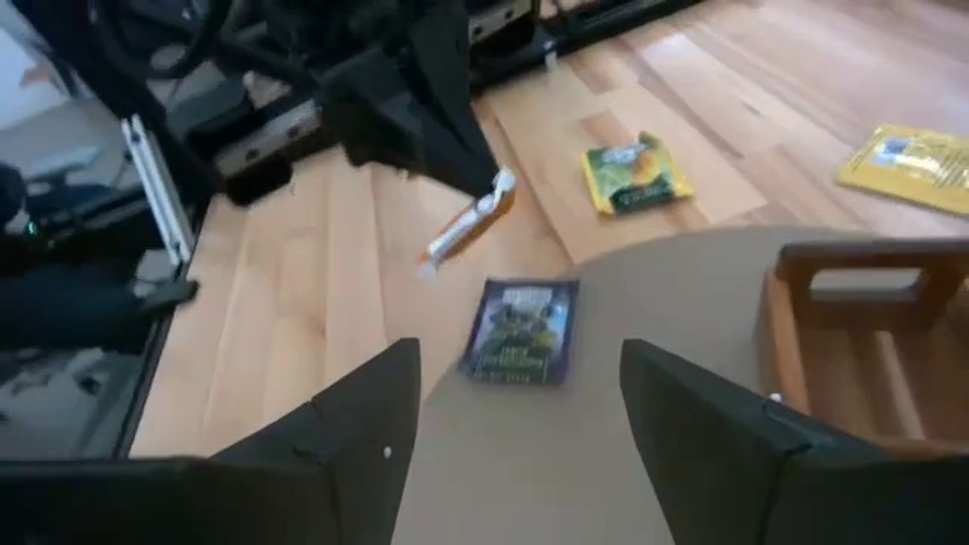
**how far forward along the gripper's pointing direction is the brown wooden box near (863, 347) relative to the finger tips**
11.1 cm

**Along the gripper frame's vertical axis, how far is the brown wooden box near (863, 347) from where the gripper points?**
down by 5.9 cm

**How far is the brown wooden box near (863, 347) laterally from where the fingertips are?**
right by 17.2 cm

